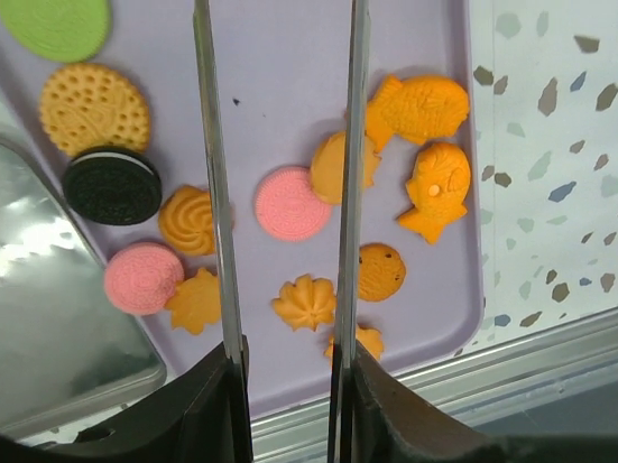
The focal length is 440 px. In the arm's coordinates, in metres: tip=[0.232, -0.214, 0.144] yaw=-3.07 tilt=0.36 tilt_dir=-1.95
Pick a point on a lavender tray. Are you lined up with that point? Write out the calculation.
Lavender tray: pixel (277, 67)
Spot straight below the gripper: (267, 215)
Error right in the image ≈ 0.009 m
Error up in the image ≈ 0.077 m
Image right, in the arm's axes = (cos(yaw), sin(yaw)) = (cos(-3.07), sin(-3.07)) = (-0.997, -0.072)
Image up, in the arm's axes = (-sin(yaw), cos(yaw)) = (0.072, -0.997)
Move = error right * image right + error up * image up = 0.009 * (-0.997, -0.072) + 0.077 * (0.072, -0.997) = (-0.003, -0.077) m
Goal = tip + move = (0.232, -0.214) + (-0.003, -0.077) = (0.229, -0.291) m
Distance to move = sqrt((-0.003)^2 + (-0.077)^2) = 0.077 m
Lined up (within 0.02 m)? 0.077 >= 0.02, so no
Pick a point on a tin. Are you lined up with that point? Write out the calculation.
Tin: pixel (30, 303)
Spot straight below the gripper: (267, 215)
Error right in the image ≈ -0.144 m
Error up in the image ≈ -0.052 m
Image right, in the arm's axes = (cos(yaw), sin(yaw)) = (cos(-3.07), sin(-3.07)) = (-0.997, -0.072)
Image up, in the arm's axes = (-sin(yaw), cos(yaw)) = (0.072, -0.997)
Move = error right * image right + error up * image up = -0.144 * (-0.997, -0.072) + (-0.052) * (0.072, -0.997) = (0.140, 0.062) m
Goal = tip + move = (0.232, -0.214) + (0.140, 0.062) = (0.372, -0.152) m
Distance to move = sqrt(0.140^2 + 0.062^2) = 0.153 m
Lined up (within 0.02 m)? 0.153 >= 0.02, so no
